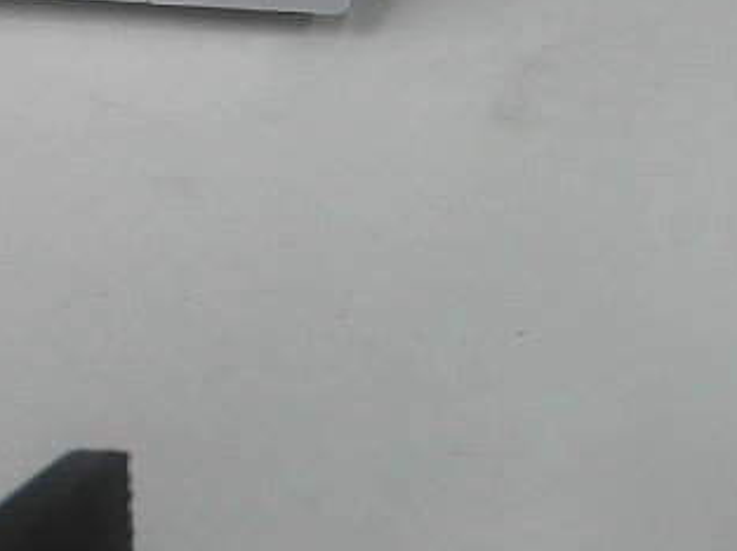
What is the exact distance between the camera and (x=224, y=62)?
21.03 inches

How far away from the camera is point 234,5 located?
52.7 centimetres

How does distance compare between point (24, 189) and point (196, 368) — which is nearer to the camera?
point (196, 368)

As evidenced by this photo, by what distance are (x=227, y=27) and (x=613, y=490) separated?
0.286 meters

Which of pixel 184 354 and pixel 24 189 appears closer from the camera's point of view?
pixel 184 354

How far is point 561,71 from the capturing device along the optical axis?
1.682 ft

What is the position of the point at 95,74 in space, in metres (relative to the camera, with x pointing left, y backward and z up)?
(0.122, -0.537, 0.090)

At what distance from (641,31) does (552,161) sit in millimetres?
92

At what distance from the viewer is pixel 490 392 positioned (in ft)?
1.363

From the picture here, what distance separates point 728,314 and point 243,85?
0.766 feet

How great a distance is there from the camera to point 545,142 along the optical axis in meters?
0.487

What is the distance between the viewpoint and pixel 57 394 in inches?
17.02

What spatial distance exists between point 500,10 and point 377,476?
0.803ft

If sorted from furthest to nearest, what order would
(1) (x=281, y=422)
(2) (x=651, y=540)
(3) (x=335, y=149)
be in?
(3) (x=335, y=149), (1) (x=281, y=422), (2) (x=651, y=540)

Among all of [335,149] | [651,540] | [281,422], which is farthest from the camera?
[335,149]

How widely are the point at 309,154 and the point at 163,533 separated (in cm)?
17.3

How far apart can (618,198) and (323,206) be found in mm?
119

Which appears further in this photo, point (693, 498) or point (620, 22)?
point (620, 22)

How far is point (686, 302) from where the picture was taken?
43.2 centimetres

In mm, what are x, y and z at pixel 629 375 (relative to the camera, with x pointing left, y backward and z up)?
(-93, -414, -36)

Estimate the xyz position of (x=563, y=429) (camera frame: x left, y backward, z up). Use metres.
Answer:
(-0.067, -0.404, -0.053)

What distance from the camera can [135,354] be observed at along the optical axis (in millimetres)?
440

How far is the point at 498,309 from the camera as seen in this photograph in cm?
43.7
